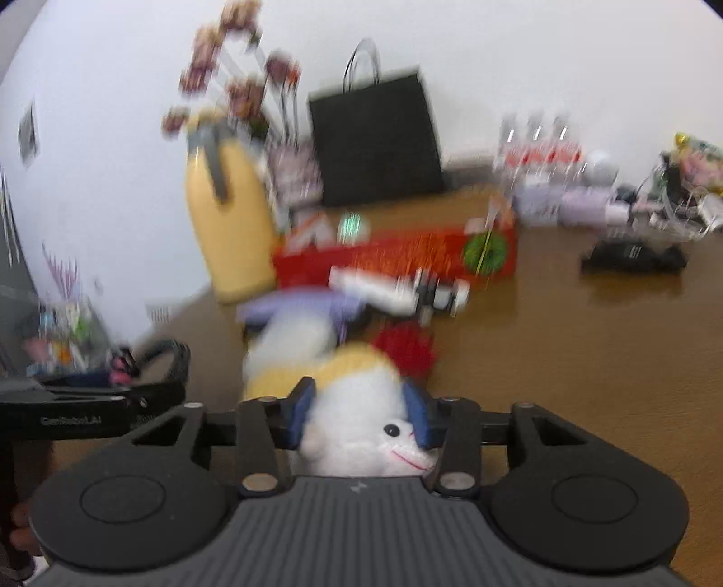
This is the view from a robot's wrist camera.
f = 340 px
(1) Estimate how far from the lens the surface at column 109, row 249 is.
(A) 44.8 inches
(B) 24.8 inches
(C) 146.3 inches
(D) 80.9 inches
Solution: (A) 44.8 inches
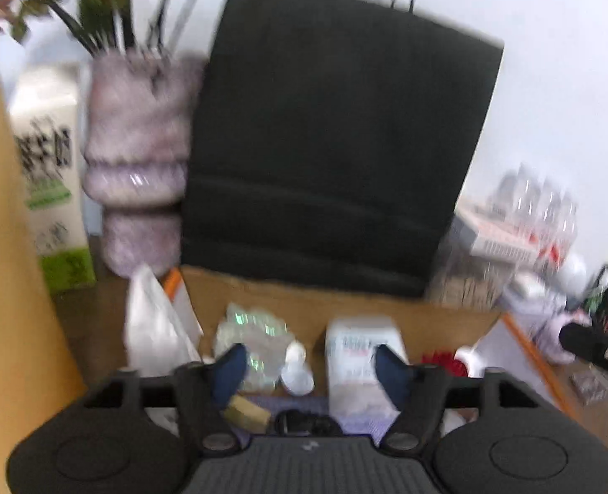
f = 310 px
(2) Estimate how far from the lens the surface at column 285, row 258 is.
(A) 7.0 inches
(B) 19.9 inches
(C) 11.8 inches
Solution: (C) 11.8 inches
